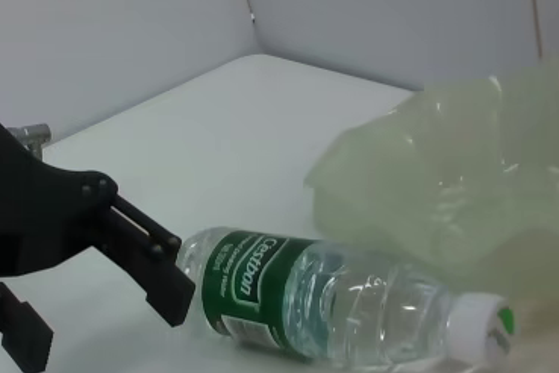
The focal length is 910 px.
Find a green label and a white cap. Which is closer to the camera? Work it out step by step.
Green label: pixel (249, 267), depth ≈ 47.2 cm
White cap: pixel (482, 317), depth ≈ 40.1 cm
Compare the depths: 40.1 < 47.2
Answer: white cap
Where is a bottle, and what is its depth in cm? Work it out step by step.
Location: (340, 305)
Edge pixels: (332, 365), (355, 249)
Size in the image = √((355 - 332)² + (365 - 249)²) = 118 px
Actual size ≈ 5.9 cm
Depth = focal length × actual size / size in the image = 910 × 5.9 / 118 = 45.5 cm
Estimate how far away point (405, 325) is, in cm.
42.6
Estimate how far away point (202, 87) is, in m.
0.924
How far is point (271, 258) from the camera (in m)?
0.468
